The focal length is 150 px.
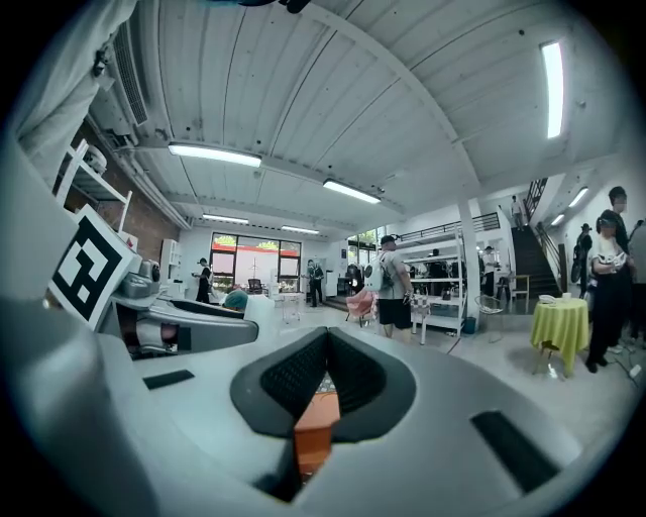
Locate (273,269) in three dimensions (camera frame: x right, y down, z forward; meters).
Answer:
(-2.024, 0.567, 5.488)

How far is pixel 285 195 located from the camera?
3.335 m

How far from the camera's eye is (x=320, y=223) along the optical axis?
4.707 metres

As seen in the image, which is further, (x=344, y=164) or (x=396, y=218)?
(x=396, y=218)

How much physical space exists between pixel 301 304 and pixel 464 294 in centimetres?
483.0

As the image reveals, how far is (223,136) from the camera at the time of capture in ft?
5.084

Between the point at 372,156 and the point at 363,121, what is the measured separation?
64.7 cm

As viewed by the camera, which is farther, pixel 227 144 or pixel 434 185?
pixel 434 185

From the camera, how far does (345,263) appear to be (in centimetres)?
606.0

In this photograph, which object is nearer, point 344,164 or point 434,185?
point 344,164

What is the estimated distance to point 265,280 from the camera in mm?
5478

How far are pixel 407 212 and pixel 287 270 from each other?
172.99 inches

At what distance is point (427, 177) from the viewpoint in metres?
2.383

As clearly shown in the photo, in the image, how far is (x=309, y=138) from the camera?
1776 mm

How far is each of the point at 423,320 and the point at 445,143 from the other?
104.53 inches

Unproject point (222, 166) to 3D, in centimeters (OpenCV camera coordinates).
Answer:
(-184.4, -155.1, 215.2)

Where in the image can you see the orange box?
(314, 430)

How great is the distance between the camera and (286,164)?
86.22 inches
